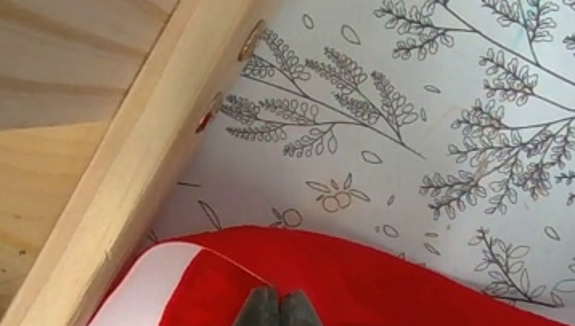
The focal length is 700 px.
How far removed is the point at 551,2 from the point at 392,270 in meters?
0.09

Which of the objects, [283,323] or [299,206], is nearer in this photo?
[283,323]

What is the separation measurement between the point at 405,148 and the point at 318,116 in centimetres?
2.8

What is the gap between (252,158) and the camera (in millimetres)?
216

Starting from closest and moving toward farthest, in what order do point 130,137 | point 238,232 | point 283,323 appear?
point 283,323
point 130,137
point 238,232

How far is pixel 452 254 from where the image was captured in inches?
8.55

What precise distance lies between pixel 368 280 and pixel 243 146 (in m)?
0.06

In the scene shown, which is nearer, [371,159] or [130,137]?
[130,137]

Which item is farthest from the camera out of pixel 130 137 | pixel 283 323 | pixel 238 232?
pixel 238 232

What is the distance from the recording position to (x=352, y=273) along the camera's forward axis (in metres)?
0.20

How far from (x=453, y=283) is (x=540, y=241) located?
0.112 feet

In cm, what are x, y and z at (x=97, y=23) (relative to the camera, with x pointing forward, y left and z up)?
(11.9, 3.2, 2.3)

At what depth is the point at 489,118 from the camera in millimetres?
213

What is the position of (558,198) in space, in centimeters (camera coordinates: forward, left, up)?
(21.5, -8.4, -1.1)

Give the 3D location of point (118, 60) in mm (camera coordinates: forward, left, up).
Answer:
(141, 34, 20)

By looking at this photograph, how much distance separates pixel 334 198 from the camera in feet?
0.71

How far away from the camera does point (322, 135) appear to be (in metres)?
0.21

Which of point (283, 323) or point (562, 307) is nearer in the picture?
point (283, 323)

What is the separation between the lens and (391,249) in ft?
0.71

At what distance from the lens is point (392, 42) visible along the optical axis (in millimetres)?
212

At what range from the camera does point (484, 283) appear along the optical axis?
21.8cm

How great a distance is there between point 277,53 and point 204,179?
44 millimetres

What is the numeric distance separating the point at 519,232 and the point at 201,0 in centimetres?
12.2
